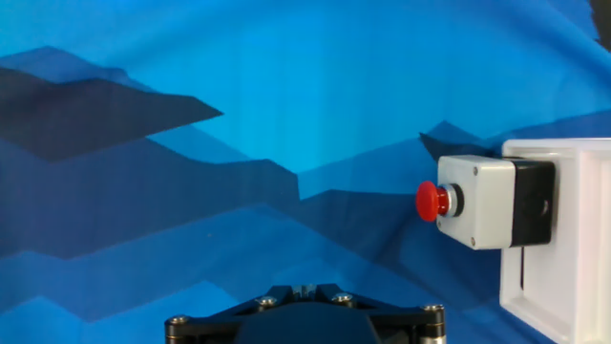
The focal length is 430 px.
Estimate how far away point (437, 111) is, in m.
0.412
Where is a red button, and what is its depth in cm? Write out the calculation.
Location: (431, 195)
Edges: (431, 182), (431, 221)
Size in the image = 221 - 182 = 39 px
True size ~ 3.3 cm
Distance from the camera = focal length * true size / size in the image = 430 * 3.3 / 39 = 36.4 cm
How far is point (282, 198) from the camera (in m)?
0.398
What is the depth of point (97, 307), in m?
0.384
